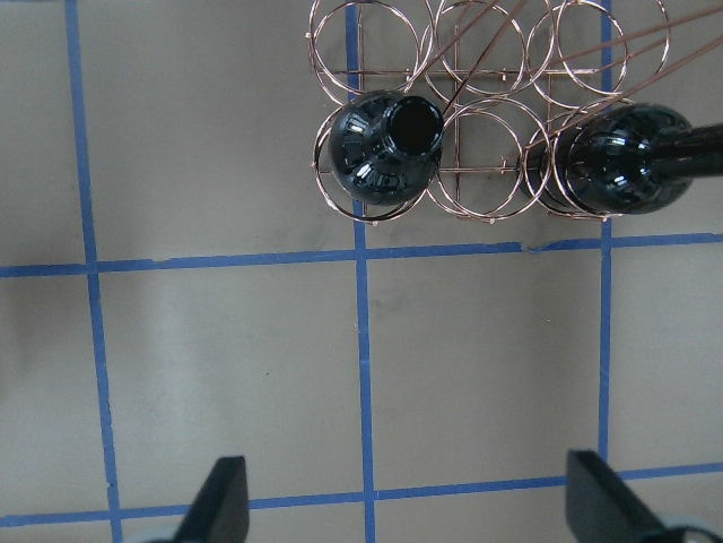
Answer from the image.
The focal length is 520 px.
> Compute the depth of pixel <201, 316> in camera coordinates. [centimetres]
Around 48.1 cm.
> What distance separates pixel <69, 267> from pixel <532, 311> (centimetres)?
Around 43.0 cm.
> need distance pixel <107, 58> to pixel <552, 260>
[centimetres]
Around 44.0 cm.
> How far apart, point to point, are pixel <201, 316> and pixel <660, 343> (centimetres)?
Around 44.4 cm.
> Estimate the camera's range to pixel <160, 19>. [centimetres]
Around 45.0 cm.
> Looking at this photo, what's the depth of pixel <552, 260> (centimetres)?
Around 49.7 cm.
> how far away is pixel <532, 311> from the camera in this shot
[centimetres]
Around 50.1 cm.
